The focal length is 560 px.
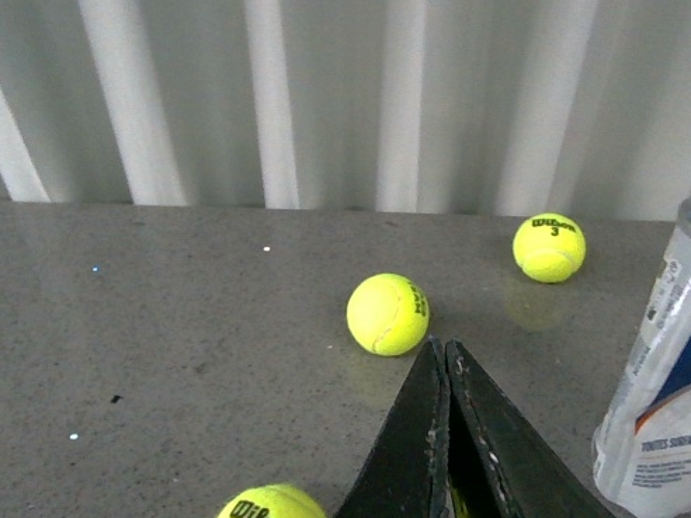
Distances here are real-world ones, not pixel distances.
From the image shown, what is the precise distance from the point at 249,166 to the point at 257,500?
441mm

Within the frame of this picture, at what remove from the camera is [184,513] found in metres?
0.359

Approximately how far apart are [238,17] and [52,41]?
19.8 centimetres

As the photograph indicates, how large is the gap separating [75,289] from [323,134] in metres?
0.295

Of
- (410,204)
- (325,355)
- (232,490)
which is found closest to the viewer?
(232,490)

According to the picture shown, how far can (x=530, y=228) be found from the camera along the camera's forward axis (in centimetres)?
54.2

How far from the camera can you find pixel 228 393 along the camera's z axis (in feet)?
1.439

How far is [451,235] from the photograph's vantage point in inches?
24.79

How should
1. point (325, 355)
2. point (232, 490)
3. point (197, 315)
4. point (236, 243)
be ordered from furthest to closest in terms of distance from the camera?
1. point (236, 243)
2. point (197, 315)
3. point (325, 355)
4. point (232, 490)

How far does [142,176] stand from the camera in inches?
25.58

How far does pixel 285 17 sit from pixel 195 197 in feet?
0.809

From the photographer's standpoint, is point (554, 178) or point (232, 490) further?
point (554, 178)

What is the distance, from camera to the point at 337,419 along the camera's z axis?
41.9cm

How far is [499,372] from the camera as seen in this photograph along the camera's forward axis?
18.07 inches

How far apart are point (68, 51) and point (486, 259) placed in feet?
1.601

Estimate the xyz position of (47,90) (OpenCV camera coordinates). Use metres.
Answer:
(-0.317, -0.180, 0.609)

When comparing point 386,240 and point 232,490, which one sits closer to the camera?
point 232,490

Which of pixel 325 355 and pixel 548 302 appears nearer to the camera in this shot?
pixel 325 355

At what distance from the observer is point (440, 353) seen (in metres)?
0.094

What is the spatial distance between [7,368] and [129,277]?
13.3 cm

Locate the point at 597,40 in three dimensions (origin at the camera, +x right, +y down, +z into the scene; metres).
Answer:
(0.251, -0.218, 0.535)

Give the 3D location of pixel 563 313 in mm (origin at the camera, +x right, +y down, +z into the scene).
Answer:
(207, 52, 521)

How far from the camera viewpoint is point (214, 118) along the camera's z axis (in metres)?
0.634
